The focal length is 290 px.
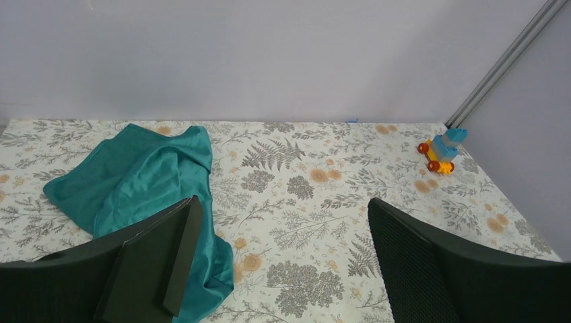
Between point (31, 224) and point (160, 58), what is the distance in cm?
34.3

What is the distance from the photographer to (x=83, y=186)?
48.5cm

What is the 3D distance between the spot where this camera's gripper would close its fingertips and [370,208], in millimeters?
44

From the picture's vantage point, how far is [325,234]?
1.794 feet

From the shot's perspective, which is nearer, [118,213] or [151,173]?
[118,213]

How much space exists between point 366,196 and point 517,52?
1.868 ft

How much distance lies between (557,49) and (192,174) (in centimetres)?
88.1

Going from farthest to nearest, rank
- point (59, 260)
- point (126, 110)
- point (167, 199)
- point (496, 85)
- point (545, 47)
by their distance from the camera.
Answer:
point (496, 85) > point (545, 47) > point (126, 110) > point (167, 199) > point (59, 260)

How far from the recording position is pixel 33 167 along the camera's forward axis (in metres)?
0.500

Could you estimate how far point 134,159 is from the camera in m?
0.549

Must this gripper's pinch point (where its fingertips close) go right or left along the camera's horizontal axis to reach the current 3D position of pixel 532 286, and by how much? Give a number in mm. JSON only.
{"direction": "right", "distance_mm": 44}

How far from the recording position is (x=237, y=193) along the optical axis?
564 millimetres

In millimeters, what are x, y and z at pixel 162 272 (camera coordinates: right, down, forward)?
(-45, 39, 103)

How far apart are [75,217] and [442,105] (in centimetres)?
94.2

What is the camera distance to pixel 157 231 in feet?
0.326

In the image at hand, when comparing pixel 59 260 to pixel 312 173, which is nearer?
pixel 59 260

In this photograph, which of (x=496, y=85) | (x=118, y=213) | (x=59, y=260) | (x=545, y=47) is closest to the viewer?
(x=59, y=260)

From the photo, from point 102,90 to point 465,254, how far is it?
0.651m

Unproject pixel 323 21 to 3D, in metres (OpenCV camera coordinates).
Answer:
(0.072, -0.281, 0.566)

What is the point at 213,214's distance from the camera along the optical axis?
20.48 inches

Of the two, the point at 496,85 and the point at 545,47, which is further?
the point at 496,85

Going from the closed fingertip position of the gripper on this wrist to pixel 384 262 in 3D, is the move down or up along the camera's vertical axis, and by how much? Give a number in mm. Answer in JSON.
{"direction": "down", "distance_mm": 23}

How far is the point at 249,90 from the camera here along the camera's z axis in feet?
2.121

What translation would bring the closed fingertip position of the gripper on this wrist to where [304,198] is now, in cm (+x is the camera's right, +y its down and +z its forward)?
(3.8, 5.1, 44.4)

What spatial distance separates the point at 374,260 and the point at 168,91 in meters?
0.526

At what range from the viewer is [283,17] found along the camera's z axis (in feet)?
1.769

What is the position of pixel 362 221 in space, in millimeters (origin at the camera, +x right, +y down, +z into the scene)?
(153, 114, 587)
